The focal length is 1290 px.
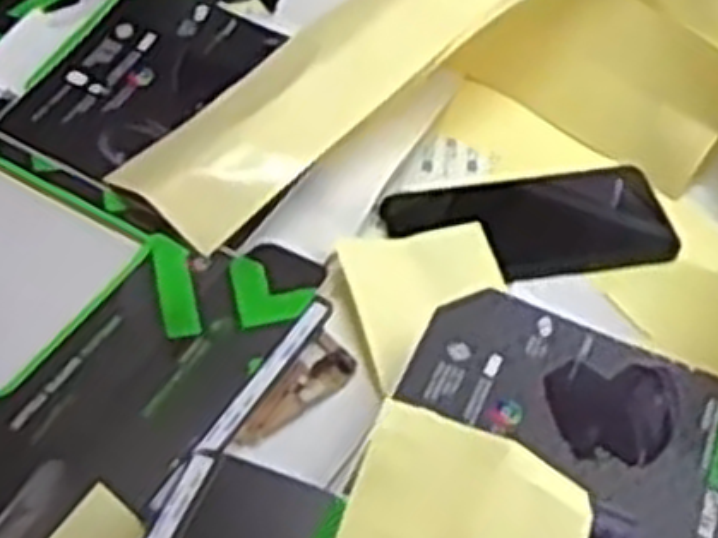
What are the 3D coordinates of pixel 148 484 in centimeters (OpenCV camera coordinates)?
(-9.8, 10.0, 60.4)

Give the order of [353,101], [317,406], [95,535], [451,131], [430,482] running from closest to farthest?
1. [430,482]
2. [95,535]
3. [317,406]
4. [353,101]
5. [451,131]

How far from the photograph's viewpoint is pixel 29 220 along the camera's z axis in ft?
2.320

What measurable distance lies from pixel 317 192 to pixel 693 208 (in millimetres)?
227

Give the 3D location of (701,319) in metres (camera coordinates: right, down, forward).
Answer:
(0.189, 0.027, 0.725)

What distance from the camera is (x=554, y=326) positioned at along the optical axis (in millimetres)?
662

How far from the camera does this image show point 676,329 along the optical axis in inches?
28.36

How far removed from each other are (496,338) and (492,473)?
0.190 metres

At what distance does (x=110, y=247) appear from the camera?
697 mm

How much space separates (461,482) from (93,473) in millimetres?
215

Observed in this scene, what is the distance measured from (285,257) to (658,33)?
27.5 cm

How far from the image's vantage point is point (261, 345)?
657mm

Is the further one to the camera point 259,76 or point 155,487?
point 259,76

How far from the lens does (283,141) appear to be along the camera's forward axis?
28.98 inches

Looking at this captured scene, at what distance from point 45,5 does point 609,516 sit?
516 mm

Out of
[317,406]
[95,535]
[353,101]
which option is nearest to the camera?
[95,535]

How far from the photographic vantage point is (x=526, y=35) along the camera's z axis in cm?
83.9

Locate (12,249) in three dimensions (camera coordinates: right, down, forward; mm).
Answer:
(-187, -10, 691)

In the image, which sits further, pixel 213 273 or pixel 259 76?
pixel 259 76

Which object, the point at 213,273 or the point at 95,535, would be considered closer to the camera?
the point at 95,535

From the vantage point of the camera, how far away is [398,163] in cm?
75.7

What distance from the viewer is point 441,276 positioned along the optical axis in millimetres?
715

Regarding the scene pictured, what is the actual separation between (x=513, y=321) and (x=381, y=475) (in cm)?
21.9
